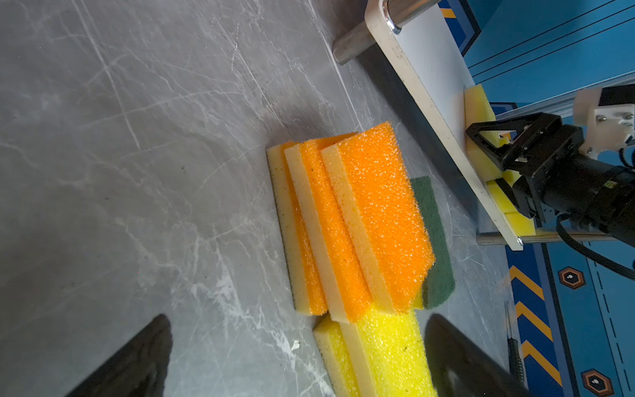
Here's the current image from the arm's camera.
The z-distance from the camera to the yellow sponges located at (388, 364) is 7.7 inches.
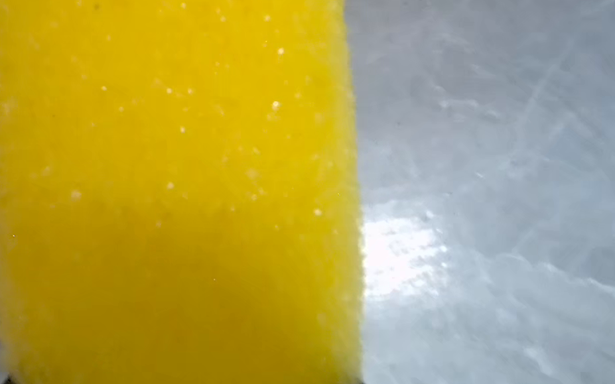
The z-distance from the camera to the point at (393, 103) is 5.3 inches.
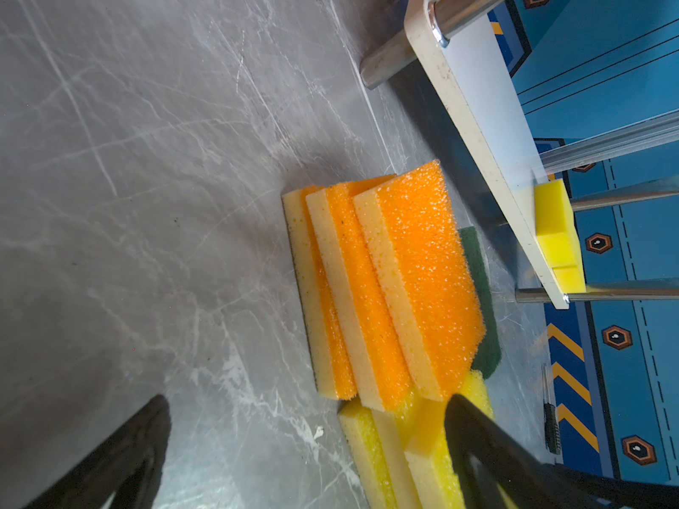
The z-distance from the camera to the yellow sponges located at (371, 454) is 7.0 inches.
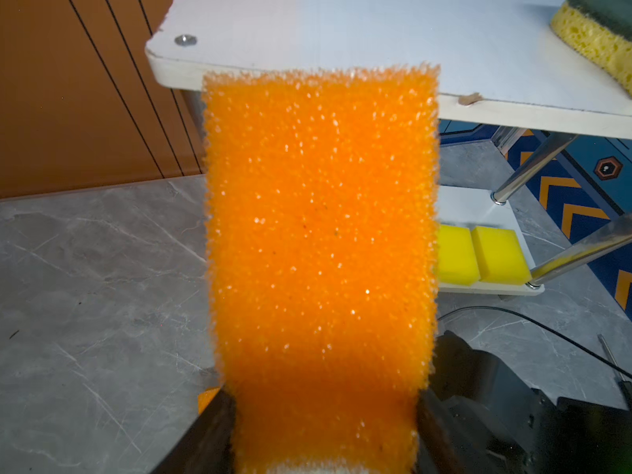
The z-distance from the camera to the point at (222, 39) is 6.2 inches.
